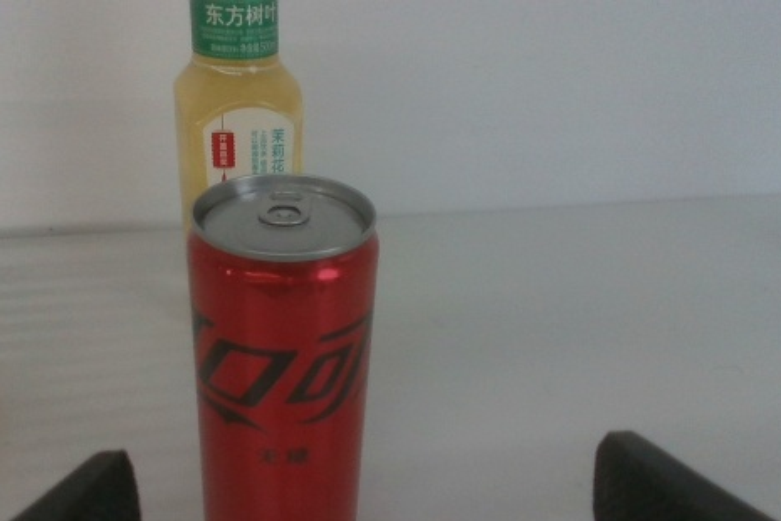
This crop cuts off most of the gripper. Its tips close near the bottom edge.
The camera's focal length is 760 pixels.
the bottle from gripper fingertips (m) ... 0.283
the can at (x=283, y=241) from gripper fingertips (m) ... 0.110
